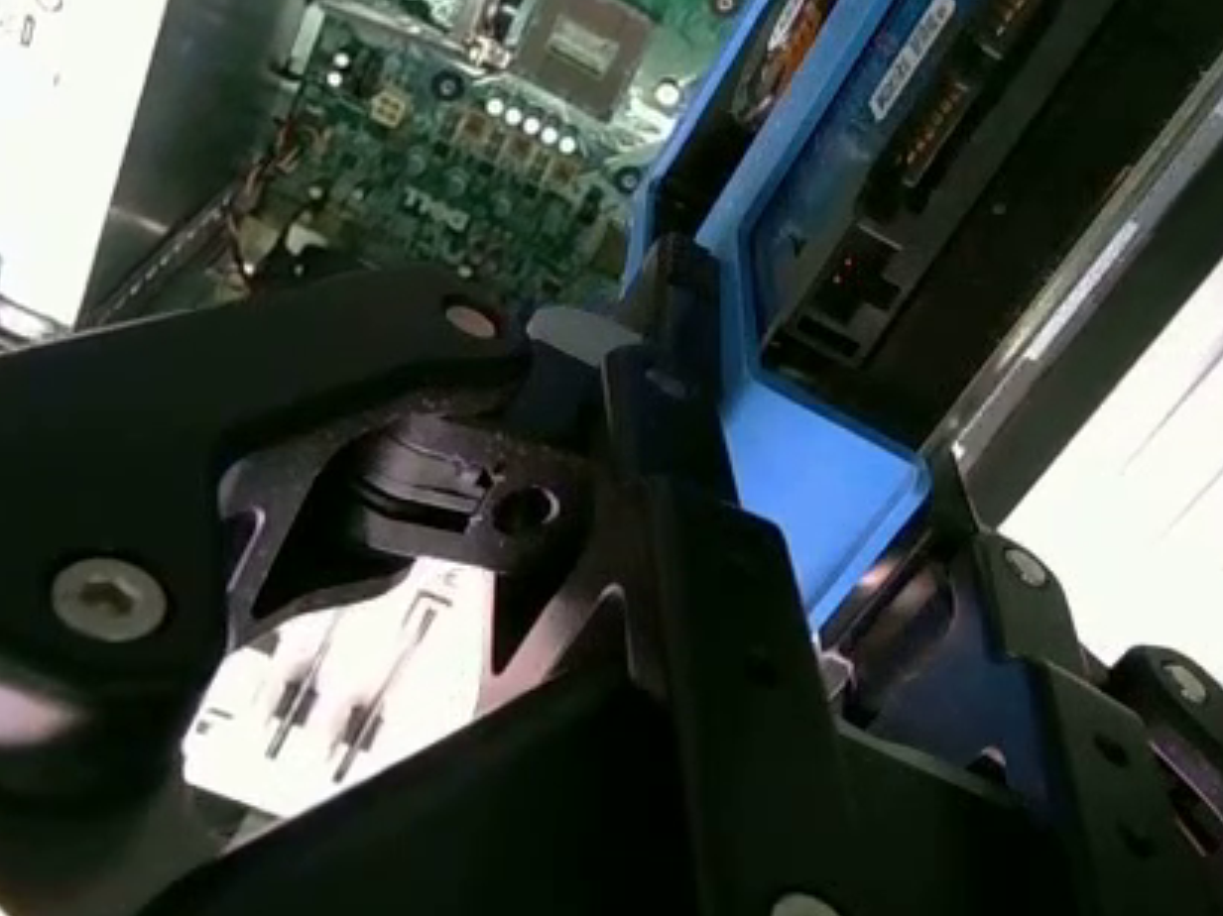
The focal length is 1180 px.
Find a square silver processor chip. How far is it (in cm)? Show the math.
Location: (587, 43)
Edge pixels: (531, 20), (634, 72)
Apparent size = √((634 - 531)² + (72 - 20)²) = 115 px
Actual size ≈ 4.1 cm
Depth = focal length · actual size / apparent size = 1180 · 4.1 / 115 = 42.1 cm
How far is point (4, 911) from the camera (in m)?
0.061
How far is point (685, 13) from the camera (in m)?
0.417
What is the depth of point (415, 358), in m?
0.100
